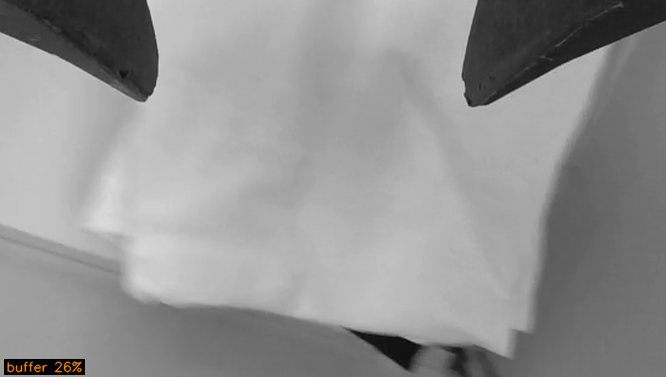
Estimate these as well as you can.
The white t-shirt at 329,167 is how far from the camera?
The depth is 0.318 meters.
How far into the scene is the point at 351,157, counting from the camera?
It's roughly 0.318 meters from the lens.
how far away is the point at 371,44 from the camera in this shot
Roughly 0.295 meters from the viewpoint.
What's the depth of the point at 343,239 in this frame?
Maybe 0.332 meters.
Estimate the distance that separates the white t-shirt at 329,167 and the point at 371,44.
They're about 0.076 meters apart.
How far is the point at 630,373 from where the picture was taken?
I'd say 0.358 meters.
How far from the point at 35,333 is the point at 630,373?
Straight line: 0.396 meters.
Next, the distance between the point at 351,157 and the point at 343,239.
approx 0.052 meters
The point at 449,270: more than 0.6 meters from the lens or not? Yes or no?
No
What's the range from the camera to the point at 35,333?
Roughly 0.352 meters.
